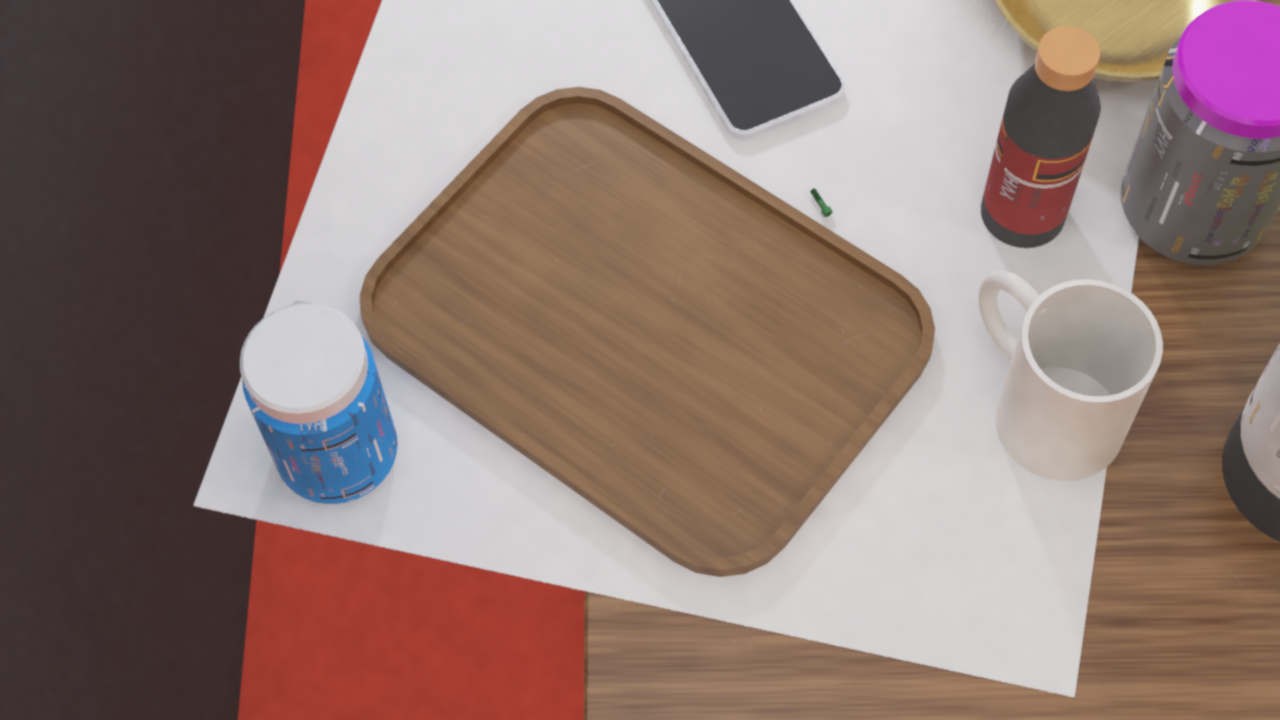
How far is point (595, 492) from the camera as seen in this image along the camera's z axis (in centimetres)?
100.5

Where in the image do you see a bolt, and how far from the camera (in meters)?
(821,203), 1.090 meters

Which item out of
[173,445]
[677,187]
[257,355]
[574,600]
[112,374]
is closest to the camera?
[257,355]

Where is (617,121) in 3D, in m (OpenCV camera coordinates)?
(-0.013, -0.138, 1.122)

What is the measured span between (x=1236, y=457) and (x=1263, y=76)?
0.193 m

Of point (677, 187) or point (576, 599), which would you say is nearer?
point (677, 187)

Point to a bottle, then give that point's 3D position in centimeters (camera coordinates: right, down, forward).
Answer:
(1043,141), at (20.6, -11.1, 98.9)

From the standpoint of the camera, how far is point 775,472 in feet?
3.333

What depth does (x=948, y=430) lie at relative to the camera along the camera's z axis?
1.029m

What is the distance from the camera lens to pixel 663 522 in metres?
1.004

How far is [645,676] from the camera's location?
96.9cm

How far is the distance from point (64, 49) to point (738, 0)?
1.524 feet

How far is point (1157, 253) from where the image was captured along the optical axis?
1077 mm

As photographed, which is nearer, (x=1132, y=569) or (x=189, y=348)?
(x=1132, y=569)

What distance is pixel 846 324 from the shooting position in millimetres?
1056

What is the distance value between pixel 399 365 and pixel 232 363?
2.506 feet

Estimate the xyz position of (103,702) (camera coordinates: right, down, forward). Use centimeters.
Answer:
(-37.7, 24.0, 136.1)

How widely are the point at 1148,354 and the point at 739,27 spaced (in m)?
0.329

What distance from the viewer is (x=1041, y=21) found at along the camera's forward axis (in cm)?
114.6
